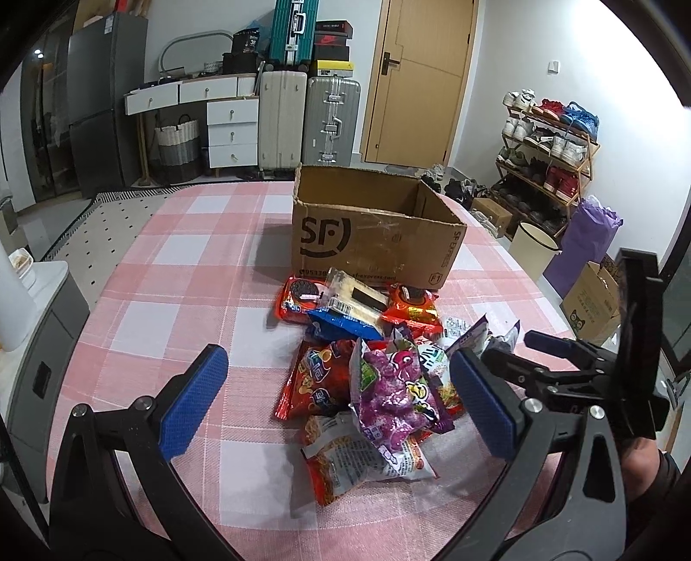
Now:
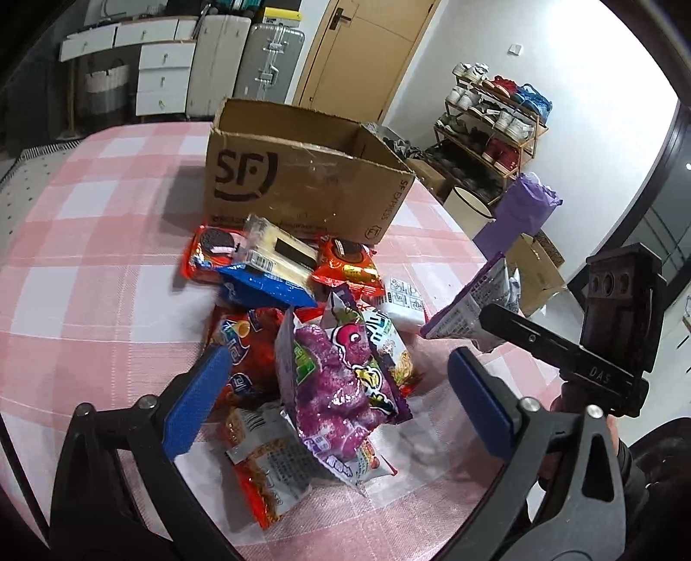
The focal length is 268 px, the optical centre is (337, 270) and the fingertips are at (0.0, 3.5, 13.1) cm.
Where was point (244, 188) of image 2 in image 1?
[324, 247]
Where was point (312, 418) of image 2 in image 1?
[370, 413]
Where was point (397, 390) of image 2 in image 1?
[441, 404]
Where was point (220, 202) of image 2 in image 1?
[305, 258]
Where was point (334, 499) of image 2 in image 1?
[383, 498]
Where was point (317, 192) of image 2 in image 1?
[385, 248]
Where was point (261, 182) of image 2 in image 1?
[338, 242]
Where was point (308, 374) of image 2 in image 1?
[370, 383]
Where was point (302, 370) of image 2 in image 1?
[366, 380]
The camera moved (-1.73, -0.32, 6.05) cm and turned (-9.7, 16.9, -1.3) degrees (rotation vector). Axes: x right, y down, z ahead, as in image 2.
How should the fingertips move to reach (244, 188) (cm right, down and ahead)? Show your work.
Match in image 1: (324, 247)
Lens distortion: small
Corrected for the turn = (324, 247) rotated by (9.7, -16.9, 1.3) degrees = (240, 196)
Shift in y = 196 - 188 = 8 px, too small to triangulate
Estimated depth ~ 27.0 cm
Right of the camera ~ -10.2 cm
Down from the camera ~ -8.9 cm
Offset = (right, down, depth) - fingertips = (-10.2, -8.9, 27.0) - (0.0, 3.5, 13.1) = (-10.2, -12.4, 13.9) cm
If I closed now, would that point be between the fingertips? no
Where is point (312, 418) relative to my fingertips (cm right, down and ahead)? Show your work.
Match in image 1: (370, 413)
Lens distortion: large, but it mostly cancels out here
Corrected for the turn = (370, 413) rotated by (9.7, -16.9, 1.3) degrees = (288, 360)
Shift in y = 360 - 418 = -58 px
Pixels from centre = 360 - 270 = 90 px
Depth = (focal length * move down - pixels from centre * move ahead) / shift = (268 * (-0.32) - 90 * 6.05) / (-58) = (-85.76 - 544.5) / (-58) = -630.26 / (-58) = 10.9 cm
Right of the camera ~ -1.2 cm
Down from the camera ~ 6.8 cm
Offset = (right, down, depth) - fingertips = (-1.2, 6.8, 10.9) - (0.0, 3.5, 13.1) = (-1.2, 3.3, -2.2) cm
If I closed now, would that point be between the fingertips? no
